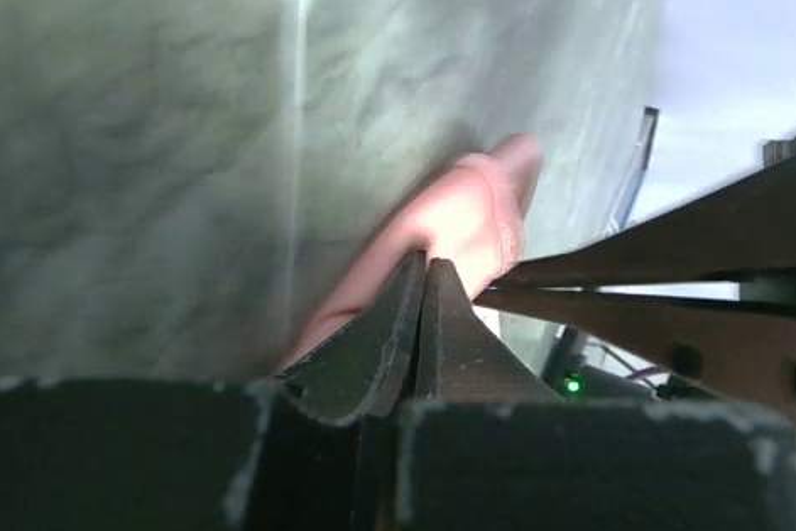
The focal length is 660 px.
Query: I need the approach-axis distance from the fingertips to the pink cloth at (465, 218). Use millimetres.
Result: 13 millimetres
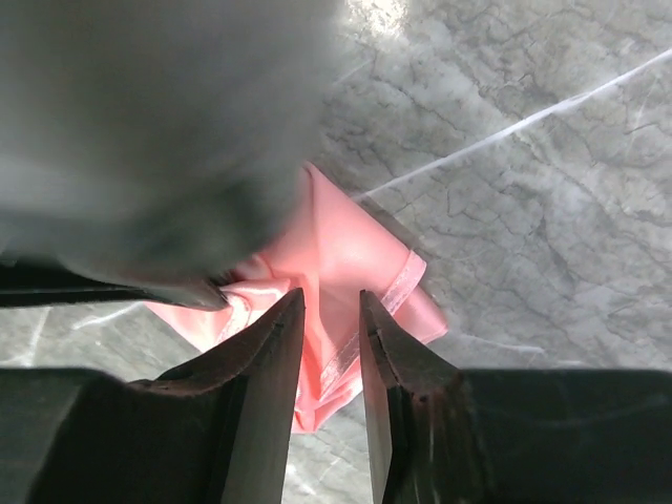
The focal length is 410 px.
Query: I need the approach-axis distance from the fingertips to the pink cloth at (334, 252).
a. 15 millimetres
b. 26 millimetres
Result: a
